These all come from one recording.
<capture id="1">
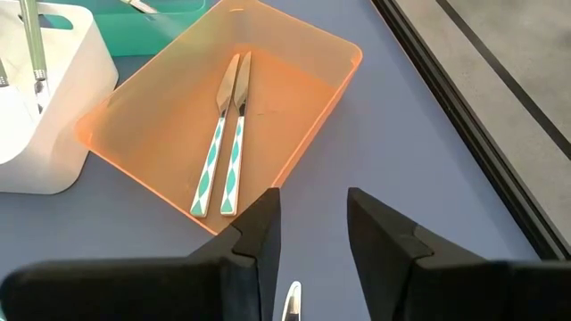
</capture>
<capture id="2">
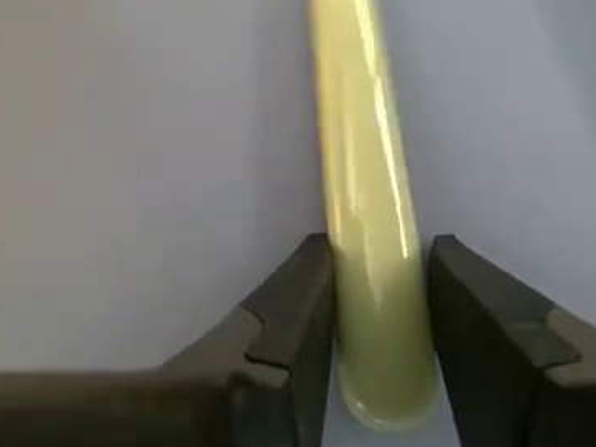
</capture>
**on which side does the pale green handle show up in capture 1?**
left

